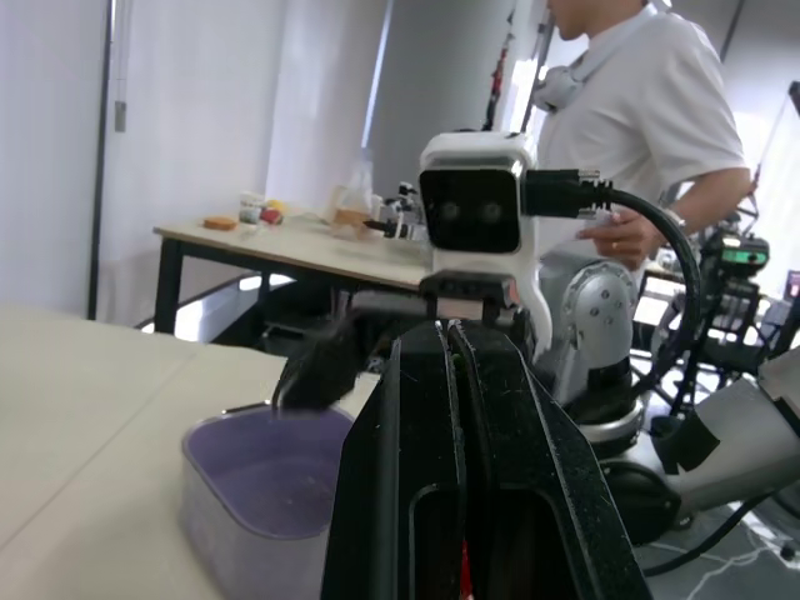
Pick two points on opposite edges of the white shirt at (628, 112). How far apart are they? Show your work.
Physical span ~ 26.0 cm
Endpoints: (607, 60), (661, 192)
Span in the image = sqrt((661 - 607)**2 + (192 - 60)**2) = 143 px
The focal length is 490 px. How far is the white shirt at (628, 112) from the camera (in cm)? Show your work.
Depth = focal length * physical span / span in the image = 490 * 26.0 / 143 = 89.1 cm
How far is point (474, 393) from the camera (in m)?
0.068
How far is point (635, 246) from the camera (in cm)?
77.9
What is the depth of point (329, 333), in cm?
19.7
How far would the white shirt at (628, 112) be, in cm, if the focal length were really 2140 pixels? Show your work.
Depth = focal length * physical span / span in the image = 2140 * 26.0 / 143 = 389.1 cm
